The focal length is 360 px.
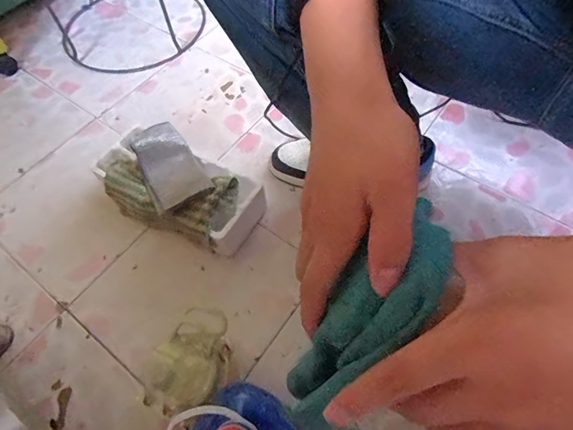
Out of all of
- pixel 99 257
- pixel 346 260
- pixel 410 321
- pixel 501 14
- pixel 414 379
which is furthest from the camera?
pixel 99 257

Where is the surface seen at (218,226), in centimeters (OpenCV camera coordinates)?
(-10.2, 1.7, 54.9)

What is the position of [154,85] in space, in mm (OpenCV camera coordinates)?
(-302, -297, 838)

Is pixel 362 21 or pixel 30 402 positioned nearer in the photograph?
pixel 362 21

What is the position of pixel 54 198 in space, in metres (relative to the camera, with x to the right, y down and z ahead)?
(-0.459, -0.032, 0.721)

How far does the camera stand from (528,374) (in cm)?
16.7

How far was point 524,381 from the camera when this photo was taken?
0.167 meters

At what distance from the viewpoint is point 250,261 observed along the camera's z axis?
0.618 m

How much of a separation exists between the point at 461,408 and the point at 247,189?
0.453 m

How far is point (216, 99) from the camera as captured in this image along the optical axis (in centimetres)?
79.8

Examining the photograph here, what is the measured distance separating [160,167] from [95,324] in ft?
0.872

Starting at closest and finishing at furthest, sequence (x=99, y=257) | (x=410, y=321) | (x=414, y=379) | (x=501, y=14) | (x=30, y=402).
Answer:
(x=414, y=379) → (x=410, y=321) → (x=501, y=14) → (x=30, y=402) → (x=99, y=257)

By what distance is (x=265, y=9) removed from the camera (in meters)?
0.330

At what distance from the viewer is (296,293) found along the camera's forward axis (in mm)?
573

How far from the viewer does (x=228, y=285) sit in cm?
60.3

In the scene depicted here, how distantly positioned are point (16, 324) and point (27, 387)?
4.16 inches

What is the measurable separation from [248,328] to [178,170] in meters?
0.282

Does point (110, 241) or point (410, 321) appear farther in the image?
point (110, 241)

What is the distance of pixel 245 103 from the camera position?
788mm

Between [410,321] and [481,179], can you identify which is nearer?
[410,321]

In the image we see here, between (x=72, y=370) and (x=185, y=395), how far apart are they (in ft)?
0.853

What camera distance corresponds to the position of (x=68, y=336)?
56.6cm

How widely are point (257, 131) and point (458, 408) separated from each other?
2.135 feet
